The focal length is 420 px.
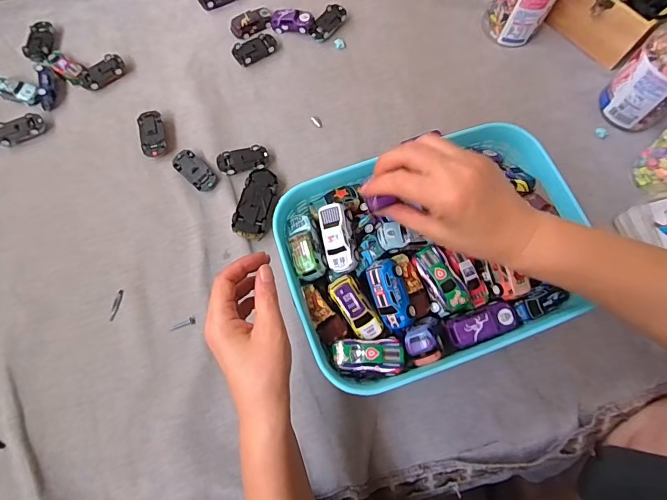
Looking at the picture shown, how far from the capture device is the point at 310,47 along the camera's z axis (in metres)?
0.621

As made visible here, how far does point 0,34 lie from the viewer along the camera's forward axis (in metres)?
0.632

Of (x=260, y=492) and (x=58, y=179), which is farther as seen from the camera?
(x=58, y=179)

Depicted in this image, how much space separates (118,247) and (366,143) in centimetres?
34.7

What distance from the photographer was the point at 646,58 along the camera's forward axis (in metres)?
0.518

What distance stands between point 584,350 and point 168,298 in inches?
19.50

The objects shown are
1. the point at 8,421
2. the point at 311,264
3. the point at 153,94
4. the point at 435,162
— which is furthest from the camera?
the point at 153,94

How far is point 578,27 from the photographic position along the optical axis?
626 millimetres

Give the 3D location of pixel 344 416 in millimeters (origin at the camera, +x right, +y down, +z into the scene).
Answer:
(12, 185, 465)

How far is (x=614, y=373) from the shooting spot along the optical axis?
48.9cm

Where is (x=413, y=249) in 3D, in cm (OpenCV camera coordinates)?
(7.7, -0.1, 39.8)

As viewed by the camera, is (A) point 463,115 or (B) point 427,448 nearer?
(B) point 427,448

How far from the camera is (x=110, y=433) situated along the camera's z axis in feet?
1.519

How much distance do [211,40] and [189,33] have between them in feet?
0.117

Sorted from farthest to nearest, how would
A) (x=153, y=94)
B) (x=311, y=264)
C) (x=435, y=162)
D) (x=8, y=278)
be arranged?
(x=153, y=94) → (x=8, y=278) → (x=311, y=264) → (x=435, y=162)

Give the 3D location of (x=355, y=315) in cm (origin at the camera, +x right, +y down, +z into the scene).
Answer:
(1.9, 5.9, 37.3)

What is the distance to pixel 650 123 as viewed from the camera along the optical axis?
589mm

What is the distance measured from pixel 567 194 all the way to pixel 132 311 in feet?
1.603

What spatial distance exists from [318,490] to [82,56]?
2.179 ft

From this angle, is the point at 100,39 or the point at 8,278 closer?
the point at 8,278

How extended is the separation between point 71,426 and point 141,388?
8.4 cm

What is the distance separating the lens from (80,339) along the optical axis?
1.573 feet

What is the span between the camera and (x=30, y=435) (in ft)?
1.485
